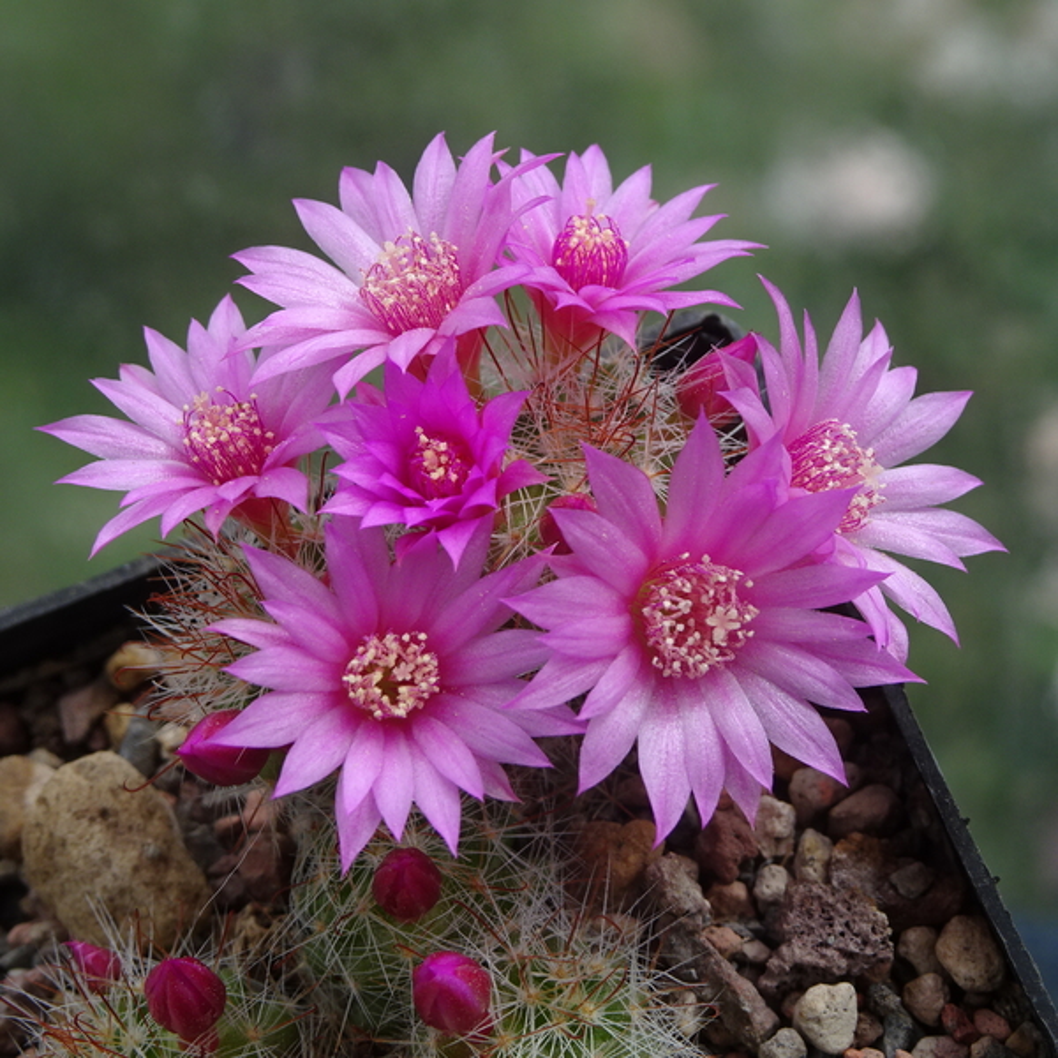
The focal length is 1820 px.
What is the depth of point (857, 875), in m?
0.144
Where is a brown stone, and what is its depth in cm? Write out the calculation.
Location: (110, 854)
Edge pixels: (50, 780), (178, 935)
Size in pixels = sqrt((178 - 50)^2 + (935 - 780)^2) = 201 px
Actual size: about 1.7 cm
Depth = focal length * actual size / size in pixels = 1820 * 1.7 / 201 = 15.4 cm
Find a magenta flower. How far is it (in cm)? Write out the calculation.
Location: (702, 628)
Edge pixels: (699, 420), (709, 815)
Size in pixels = sqrt((709 - 699)^2 + (815 - 420)^2) = 395 px
Actual size: about 2.5 cm
Depth = focal length * actual size / size in pixels = 1820 * 2.5 / 395 = 11.5 cm
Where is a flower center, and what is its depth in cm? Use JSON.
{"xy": [695, 616], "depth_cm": 11.7}
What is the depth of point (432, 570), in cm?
11.9
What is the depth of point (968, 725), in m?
0.199
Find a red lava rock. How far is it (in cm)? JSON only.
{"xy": [826, 938], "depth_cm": 13.8}
